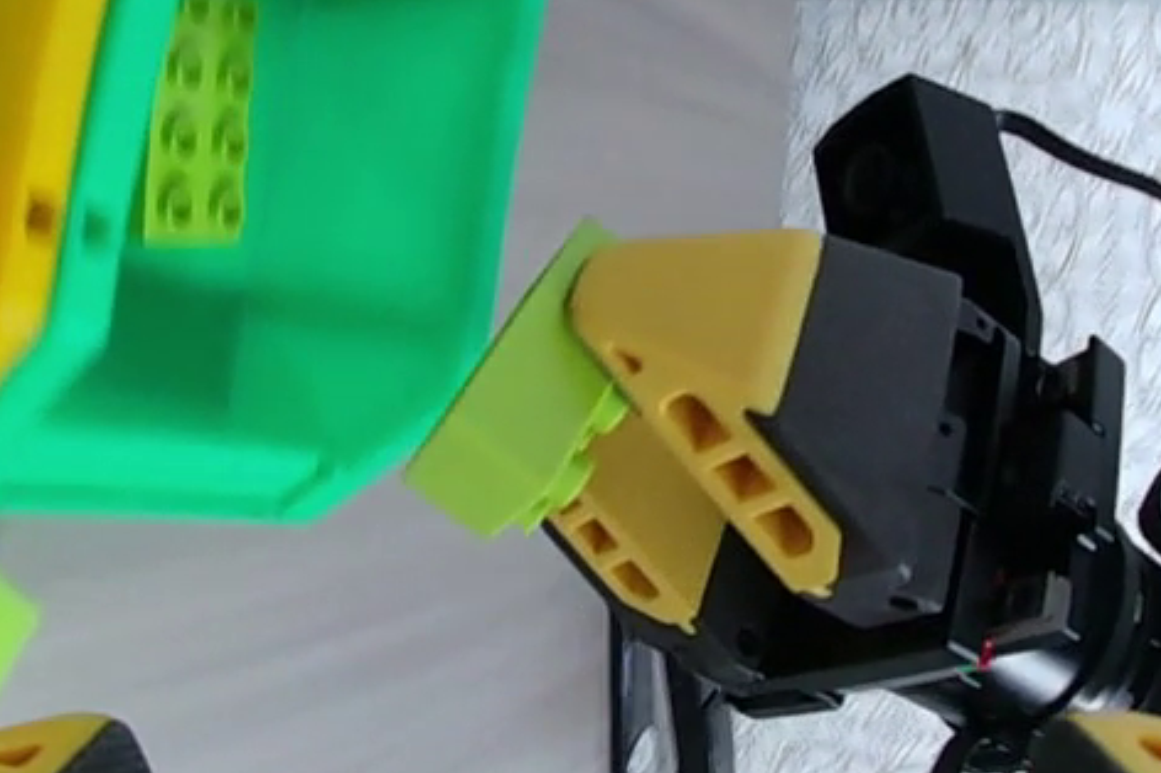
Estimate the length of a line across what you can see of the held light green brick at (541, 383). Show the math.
Physical size ≈ 2.4 cm
Opposite edges: (490, 348), (610, 430)
Apparent size = √((610 − 490)² + (430 − 348)²) = 145 px
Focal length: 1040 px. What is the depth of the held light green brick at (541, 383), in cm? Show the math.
Depth = focal length × physical size / apparent size = 1040 × 2.4 / 145 = 17.2 cm
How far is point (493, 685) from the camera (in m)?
0.418
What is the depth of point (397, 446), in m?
0.249
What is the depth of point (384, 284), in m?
0.255
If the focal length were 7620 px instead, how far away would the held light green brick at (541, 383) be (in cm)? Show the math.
Depth = focal length × physical size / apparent size = 7620 × 2.4 / 145 = 126.1 cm
